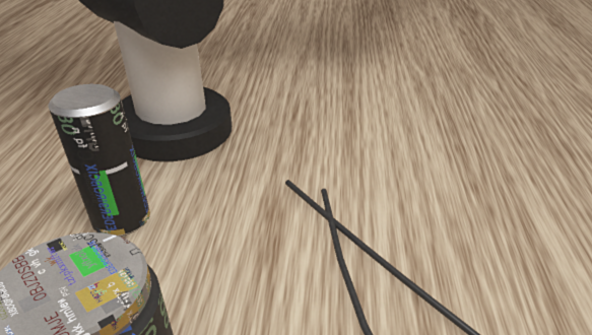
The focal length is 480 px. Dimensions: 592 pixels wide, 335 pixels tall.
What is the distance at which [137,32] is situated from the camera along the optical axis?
51.1 centimetres

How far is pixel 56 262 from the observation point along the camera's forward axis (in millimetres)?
270

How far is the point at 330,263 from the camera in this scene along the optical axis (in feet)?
1.423

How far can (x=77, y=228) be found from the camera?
0.478 metres

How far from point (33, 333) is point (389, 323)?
0.251 m

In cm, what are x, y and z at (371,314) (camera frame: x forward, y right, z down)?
(38.6, 6.3, 12.2)

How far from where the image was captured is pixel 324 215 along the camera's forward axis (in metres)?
0.482

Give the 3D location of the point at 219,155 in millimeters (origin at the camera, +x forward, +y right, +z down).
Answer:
(580, -89, -13)

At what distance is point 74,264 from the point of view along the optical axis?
26.8cm

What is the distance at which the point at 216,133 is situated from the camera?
578 millimetres

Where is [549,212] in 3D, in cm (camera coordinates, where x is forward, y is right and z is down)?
(48.8, 27.4, 4.9)

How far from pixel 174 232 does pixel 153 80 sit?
174 mm

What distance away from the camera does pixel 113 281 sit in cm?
25.8

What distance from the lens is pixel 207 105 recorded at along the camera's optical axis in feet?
1.999
